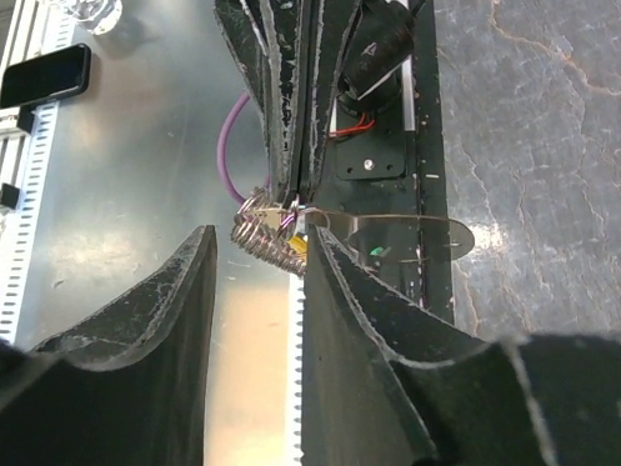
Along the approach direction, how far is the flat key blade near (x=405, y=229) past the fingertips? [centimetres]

Approximately 20.8 cm.

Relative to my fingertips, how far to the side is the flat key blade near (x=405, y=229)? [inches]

Probably 5.4 in to the right.

